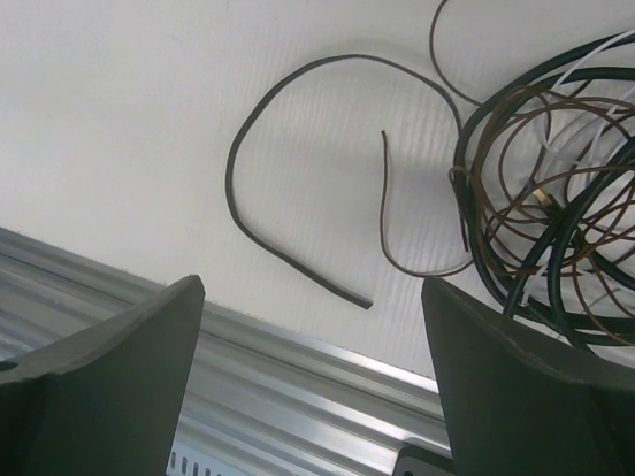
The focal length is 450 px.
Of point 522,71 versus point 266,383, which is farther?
point 266,383

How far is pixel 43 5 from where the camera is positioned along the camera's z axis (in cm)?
32.3

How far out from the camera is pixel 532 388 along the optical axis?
0.250 ft

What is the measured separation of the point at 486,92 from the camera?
0.240m

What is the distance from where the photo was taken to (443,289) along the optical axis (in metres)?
0.131

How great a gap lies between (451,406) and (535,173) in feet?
0.534

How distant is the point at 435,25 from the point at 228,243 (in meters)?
0.187

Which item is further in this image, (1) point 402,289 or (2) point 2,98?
(2) point 2,98

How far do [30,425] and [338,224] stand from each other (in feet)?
0.754

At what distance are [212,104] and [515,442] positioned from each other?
269 millimetres

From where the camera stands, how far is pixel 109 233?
1.136 feet

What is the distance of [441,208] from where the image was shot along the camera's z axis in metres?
0.260

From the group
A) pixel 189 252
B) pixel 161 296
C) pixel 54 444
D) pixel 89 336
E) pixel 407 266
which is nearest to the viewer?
pixel 54 444

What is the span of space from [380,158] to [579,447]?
216 millimetres

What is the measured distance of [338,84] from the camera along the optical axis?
264 mm

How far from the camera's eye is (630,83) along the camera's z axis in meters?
0.217

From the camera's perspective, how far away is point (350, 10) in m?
0.254

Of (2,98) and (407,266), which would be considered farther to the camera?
(2,98)

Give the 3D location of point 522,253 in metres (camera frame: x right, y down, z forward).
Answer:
(0.114, 0.008, 0.249)

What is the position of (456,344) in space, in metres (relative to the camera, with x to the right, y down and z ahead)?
(0.036, 0.027, 0.116)

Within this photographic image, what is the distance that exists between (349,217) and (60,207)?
0.793 ft

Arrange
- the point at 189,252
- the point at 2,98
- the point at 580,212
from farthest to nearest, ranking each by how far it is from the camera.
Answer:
the point at 2,98 → the point at 189,252 → the point at 580,212

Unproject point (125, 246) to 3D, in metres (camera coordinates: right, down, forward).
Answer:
(-0.148, 0.006, 0.344)
